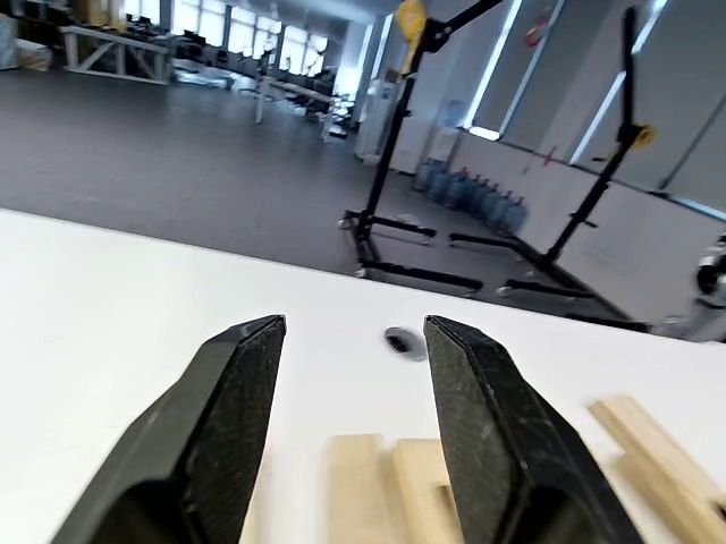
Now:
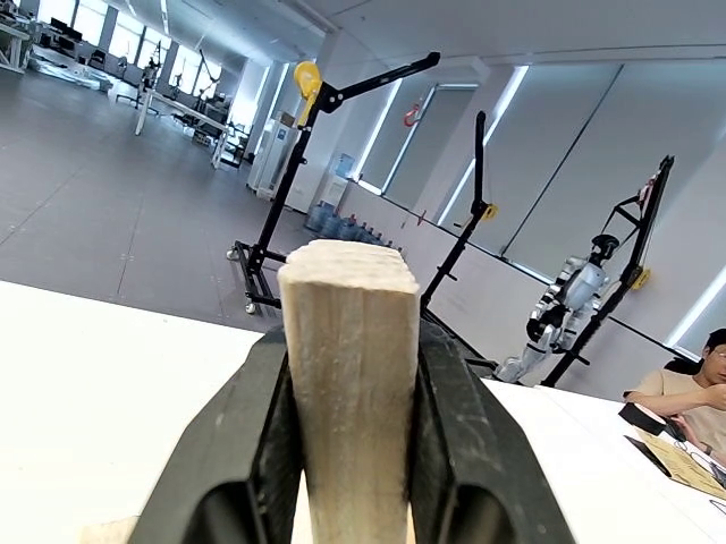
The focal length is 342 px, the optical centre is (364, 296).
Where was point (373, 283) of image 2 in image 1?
moved
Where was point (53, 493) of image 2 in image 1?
hidden
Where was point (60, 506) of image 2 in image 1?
hidden
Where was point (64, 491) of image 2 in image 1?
hidden
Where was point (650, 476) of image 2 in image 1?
out of view
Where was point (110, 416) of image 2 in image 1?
hidden
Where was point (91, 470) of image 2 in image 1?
hidden
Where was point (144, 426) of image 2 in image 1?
hidden
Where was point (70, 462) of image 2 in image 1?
hidden
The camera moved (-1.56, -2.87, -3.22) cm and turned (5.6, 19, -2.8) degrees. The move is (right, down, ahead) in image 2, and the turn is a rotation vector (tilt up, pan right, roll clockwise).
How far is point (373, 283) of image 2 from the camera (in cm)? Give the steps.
Same point in image 1: it moved, so can't triangulate
Depth: about 6.1 cm
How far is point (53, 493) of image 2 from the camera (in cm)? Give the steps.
Same point in image 1: hidden, so can't triangulate
Depth: about 20.1 cm
